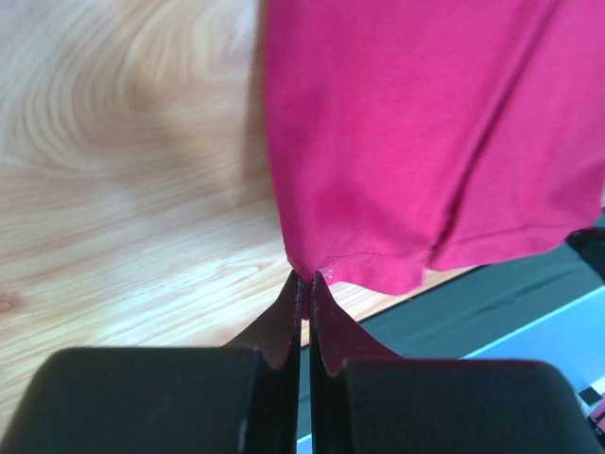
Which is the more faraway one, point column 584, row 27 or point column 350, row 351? point column 584, row 27
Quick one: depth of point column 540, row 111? approximately 17.0cm
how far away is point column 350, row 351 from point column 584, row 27 approximately 17.0cm
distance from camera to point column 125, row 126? approximately 11.3cm
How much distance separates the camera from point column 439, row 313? approximately 26.2cm
